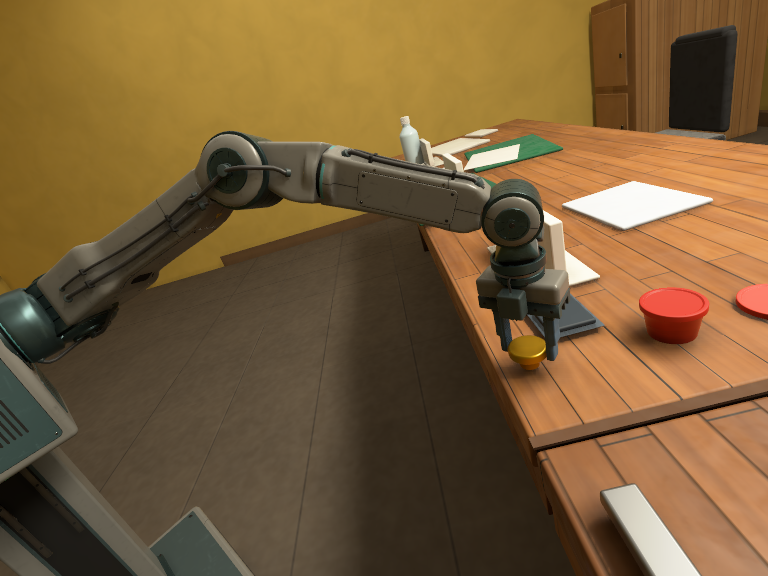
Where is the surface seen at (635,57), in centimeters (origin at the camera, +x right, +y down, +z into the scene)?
(202.2, -185.3, 318.4)

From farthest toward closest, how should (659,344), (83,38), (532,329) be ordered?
1. (83,38)
2. (532,329)
3. (659,344)

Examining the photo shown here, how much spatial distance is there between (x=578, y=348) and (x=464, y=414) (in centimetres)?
104.1

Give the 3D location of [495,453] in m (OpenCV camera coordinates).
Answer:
(0.386, 0.573, 1.371)

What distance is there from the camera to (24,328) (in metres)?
0.592

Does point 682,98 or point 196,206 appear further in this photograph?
point 682,98

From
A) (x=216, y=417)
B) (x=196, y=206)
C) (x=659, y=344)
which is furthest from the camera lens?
(x=216, y=417)

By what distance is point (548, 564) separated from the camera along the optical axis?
1035 mm

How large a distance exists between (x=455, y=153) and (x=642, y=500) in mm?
2224

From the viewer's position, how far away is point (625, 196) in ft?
3.425

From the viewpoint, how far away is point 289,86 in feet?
12.342

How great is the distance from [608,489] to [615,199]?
0.884m

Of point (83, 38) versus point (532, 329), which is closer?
point (532, 329)

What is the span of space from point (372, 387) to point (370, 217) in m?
2.744

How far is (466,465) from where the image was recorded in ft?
4.467

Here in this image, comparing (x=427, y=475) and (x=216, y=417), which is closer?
(x=427, y=475)

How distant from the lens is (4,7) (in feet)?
11.155

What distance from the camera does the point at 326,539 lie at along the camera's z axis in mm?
1268

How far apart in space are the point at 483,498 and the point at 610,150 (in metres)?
1.329

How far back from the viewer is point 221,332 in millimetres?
2914

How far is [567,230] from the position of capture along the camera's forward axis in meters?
0.989

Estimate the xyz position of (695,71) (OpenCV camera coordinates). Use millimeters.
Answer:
(1761, -1224, 2238)

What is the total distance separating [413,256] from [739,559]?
2874 mm
